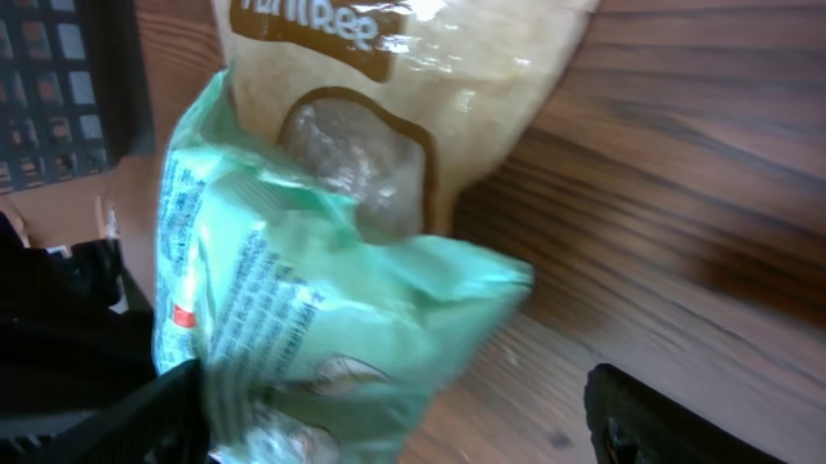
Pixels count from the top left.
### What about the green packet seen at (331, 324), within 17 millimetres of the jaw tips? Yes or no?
No

